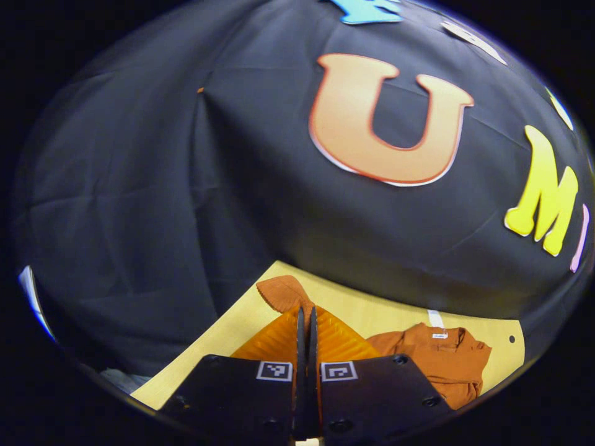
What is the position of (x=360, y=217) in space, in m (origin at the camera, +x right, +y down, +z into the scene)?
(0.119, -0.012, 0.362)

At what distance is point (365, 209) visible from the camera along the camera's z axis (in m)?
0.352

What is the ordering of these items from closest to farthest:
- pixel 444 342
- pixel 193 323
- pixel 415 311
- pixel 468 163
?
pixel 468 163 < pixel 444 342 < pixel 415 311 < pixel 193 323

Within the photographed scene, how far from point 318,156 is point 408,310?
0.497 metres

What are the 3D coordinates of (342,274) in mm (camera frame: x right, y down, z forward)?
(112, 146, 473)

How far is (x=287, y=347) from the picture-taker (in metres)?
0.083

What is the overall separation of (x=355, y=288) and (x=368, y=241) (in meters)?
0.192

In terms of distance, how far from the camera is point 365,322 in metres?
0.391

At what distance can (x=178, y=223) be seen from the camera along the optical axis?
0.443 m

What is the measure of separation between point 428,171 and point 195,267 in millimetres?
623

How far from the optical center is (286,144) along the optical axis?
0.354 m

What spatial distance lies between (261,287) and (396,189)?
0.956ft

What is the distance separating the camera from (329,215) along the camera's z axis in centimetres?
38.7

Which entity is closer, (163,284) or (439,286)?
(439,286)

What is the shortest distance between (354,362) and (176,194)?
0.501m

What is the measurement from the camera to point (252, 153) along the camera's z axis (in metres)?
0.385

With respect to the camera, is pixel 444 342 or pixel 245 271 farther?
pixel 245 271

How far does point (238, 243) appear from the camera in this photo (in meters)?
0.538

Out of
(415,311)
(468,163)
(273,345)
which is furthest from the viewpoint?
(415,311)

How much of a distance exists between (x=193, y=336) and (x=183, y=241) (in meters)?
0.449

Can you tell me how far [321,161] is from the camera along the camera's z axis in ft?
1.140

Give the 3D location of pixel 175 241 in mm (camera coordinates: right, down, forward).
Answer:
(-325, 54, 452)

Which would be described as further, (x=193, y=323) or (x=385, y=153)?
(x=193, y=323)
